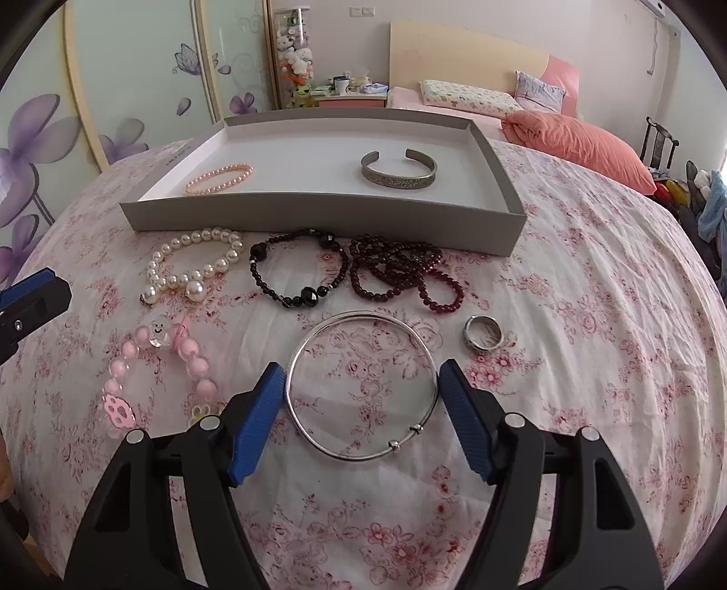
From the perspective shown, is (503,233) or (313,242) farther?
(313,242)

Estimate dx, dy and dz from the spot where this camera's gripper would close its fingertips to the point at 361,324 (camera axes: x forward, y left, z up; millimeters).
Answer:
(8, 2, 22)

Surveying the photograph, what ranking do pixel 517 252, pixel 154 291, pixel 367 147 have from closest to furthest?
1. pixel 154 291
2. pixel 517 252
3. pixel 367 147

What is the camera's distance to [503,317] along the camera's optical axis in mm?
138

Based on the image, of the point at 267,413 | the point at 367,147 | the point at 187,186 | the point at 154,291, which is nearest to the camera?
the point at 267,413

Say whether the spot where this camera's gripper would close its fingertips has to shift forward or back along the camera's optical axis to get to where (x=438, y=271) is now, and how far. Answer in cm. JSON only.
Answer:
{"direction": "forward", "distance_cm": 2.5}

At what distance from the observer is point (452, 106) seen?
128.7 cm

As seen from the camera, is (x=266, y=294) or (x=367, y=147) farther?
(x=367, y=147)

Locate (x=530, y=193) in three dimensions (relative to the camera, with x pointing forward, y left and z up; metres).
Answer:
(0.221, -0.161, 0.097)

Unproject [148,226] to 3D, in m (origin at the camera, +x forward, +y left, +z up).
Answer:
(0.188, 0.188, 0.060)

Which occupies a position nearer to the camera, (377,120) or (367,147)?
(367,147)

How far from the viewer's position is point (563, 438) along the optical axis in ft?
0.204

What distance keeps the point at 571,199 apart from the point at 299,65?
197.7 centimetres

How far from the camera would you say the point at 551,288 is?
15.0 cm

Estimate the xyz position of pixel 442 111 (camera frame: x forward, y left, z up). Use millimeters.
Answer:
(1241, -432, 991)

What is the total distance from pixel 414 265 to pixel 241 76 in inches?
73.60

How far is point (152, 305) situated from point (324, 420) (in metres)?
0.135

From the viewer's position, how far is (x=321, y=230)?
0.171 m

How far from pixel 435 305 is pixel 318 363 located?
0.064 metres

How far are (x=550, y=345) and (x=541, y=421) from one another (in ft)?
0.146

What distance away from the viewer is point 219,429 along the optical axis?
68 mm

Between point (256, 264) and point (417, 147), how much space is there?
21.1cm

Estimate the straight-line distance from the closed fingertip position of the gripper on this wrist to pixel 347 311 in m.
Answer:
0.032

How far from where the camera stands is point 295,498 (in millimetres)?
87

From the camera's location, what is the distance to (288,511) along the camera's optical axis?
8.3 centimetres

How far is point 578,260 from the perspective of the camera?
167 millimetres

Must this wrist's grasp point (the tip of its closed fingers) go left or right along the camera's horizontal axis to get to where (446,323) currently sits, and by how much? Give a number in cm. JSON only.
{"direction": "right", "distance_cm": 4.1}
